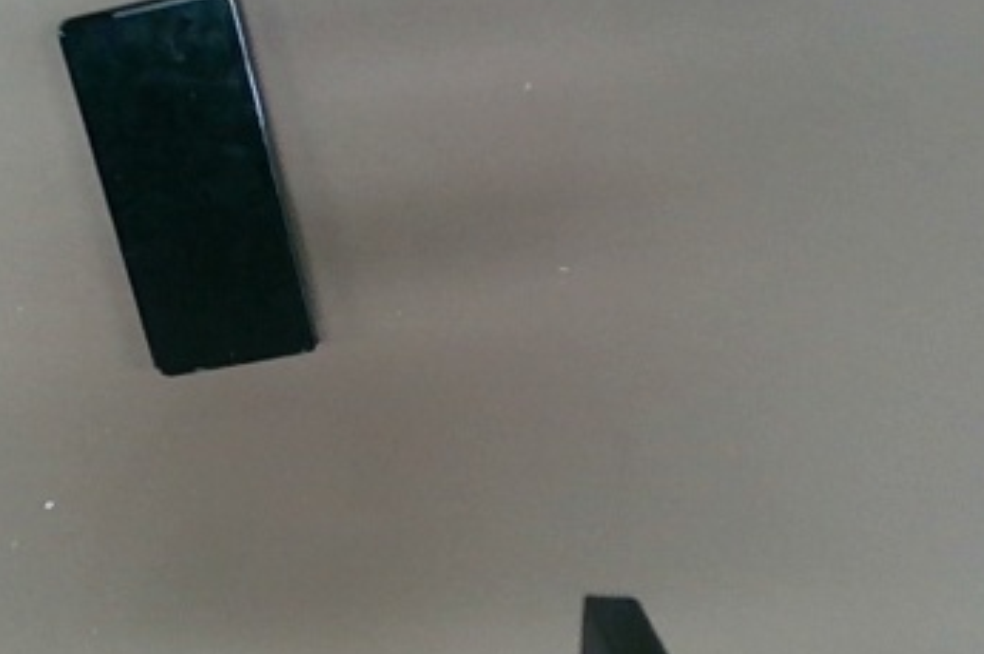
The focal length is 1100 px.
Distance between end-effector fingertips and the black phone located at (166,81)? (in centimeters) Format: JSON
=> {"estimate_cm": 30.4}
